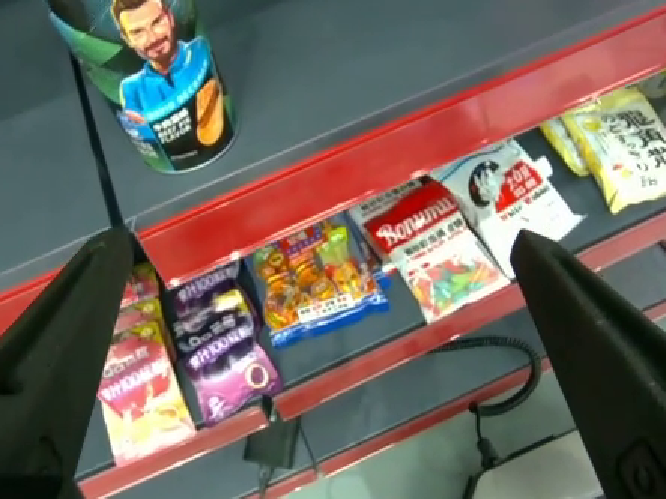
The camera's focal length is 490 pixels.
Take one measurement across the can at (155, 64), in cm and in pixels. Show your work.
Actual span ≈ 5.9 cm
Edge pixels: (95, 86), (209, 46)
Apparent span = √((209 − 95)² + (86 − 46)²) = 121 px
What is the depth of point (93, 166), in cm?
31.0
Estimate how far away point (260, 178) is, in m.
0.283
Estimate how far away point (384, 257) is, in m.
0.675
